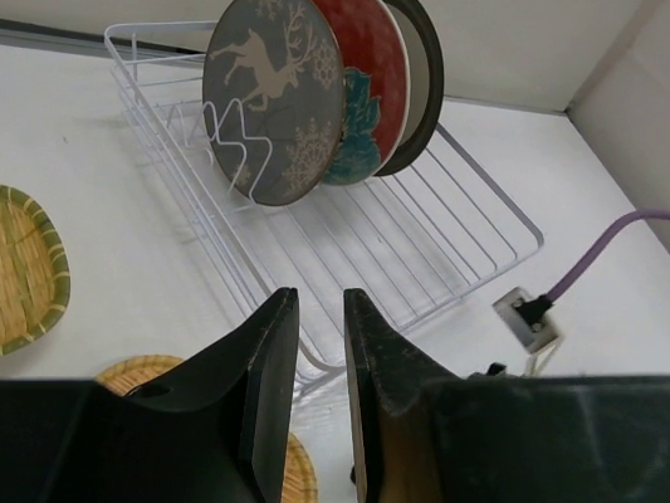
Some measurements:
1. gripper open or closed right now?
Slightly open, small gap between fingers.
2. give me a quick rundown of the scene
A white wire dish rack sits on a white surface with a few plates standing at its far end, including a grey one with a deer design and a red one with a teal pattern. Woven items are at the left and bottom, partly cut off or hidden by the black gripper. A purple cable with a metal connector is on the right.
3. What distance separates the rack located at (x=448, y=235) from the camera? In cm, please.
63.2 cm
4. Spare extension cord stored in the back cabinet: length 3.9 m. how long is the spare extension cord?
The spare extension cord is 3.9 m long.
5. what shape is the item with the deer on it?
It's round and flat, like a disc.
